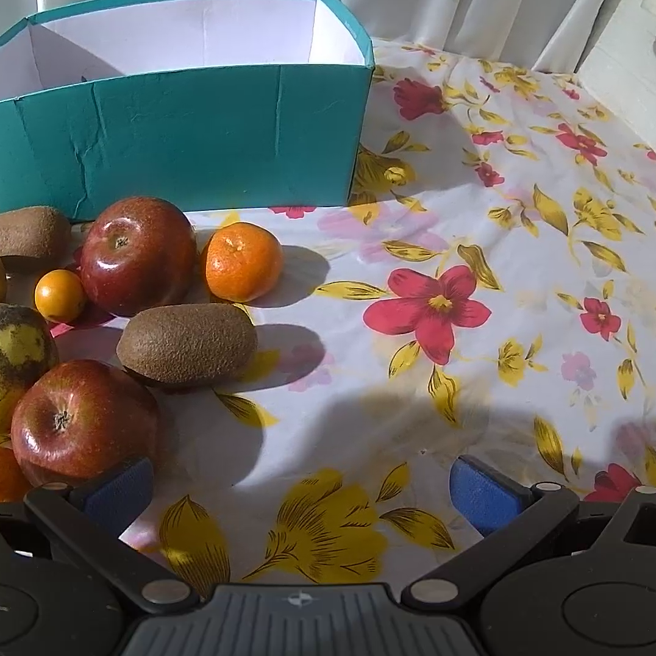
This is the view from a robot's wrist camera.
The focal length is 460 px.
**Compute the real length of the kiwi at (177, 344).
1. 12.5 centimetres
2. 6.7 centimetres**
2.

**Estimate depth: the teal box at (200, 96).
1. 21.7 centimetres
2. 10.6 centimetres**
1.

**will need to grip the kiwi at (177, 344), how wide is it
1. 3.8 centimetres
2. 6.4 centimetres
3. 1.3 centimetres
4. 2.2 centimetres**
1.

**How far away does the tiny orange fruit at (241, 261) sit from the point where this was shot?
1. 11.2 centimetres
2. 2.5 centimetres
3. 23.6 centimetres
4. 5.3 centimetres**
3.

